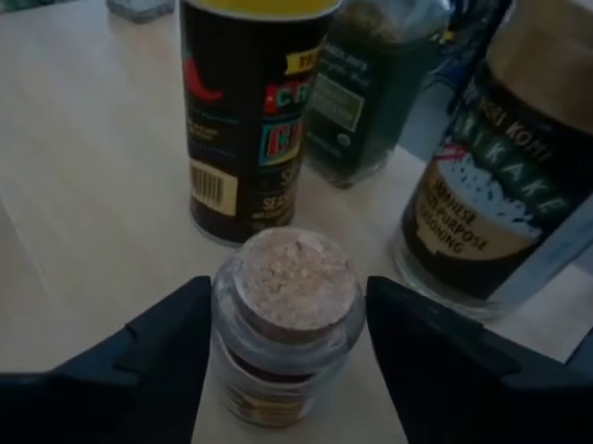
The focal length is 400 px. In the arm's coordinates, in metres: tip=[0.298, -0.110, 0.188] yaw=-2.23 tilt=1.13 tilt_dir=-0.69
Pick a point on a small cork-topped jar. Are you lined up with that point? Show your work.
Small cork-topped jar: pixel (285, 323)
Where the gripper would land if lowered straight down: (289, 290)
Offset right in the picture ≈ -0.004 m
Offset up in the picture ≈ -0.018 m
Picture right, in the arm's axes = (cos(yaw), sin(yaw)) = (cos(-2.23), sin(-2.23)) = (-0.612, -0.790)
Picture up, in the arm's axes = (-sin(yaw), cos(yaw)) = (0.790, -0.612)
Move = offset right × picture right + offset up × picture up = -0.004 × (-0.612, -0.790) + (-0.018) × (0.790, -0.612) = (-0.012, 0.014) m
Target = tip + move = (0.298, -0.110) + (-0.012, 0.014) = (0.286, -0.096) m
Length of the move = √((-0.012)² + 0.014²) = 0.018 m
Lined up (within 0.02 m)? 0.018 < 0.02, so yes
